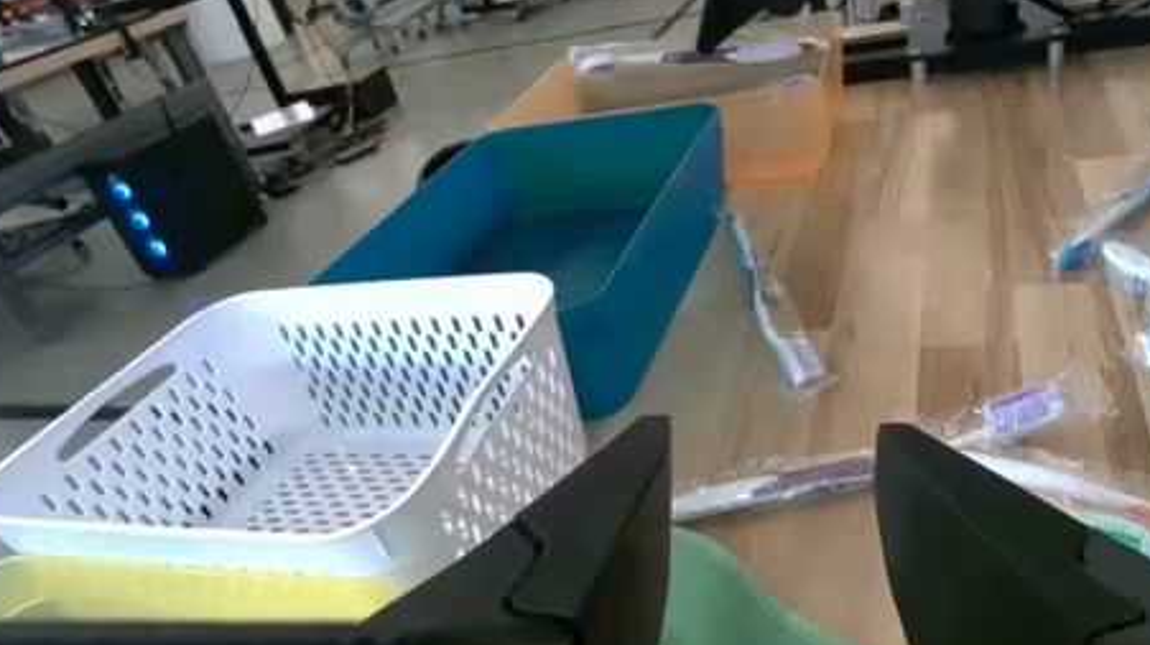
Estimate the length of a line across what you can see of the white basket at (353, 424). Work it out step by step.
Actual span ≈ 21.4 cm
Edges: (17, 452), (577, 416)
Apparent span = √((577 − 17)² + (452 − 416)²) = 561 px
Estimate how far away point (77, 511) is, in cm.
32.8
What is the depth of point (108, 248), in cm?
358.6
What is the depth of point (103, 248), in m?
3.602
